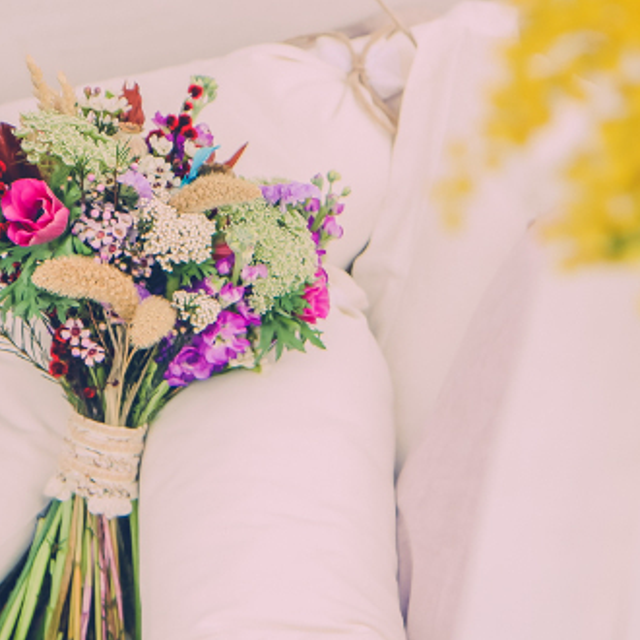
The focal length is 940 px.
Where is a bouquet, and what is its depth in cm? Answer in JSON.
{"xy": [121, 322], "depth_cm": 58.2}
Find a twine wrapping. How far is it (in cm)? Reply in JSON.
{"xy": [99, 466], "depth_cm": 61.6}
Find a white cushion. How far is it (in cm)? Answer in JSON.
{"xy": [280, 602], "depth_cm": 53.9}
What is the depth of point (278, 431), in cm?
60.0
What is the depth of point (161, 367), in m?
0.622
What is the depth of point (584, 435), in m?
0.357
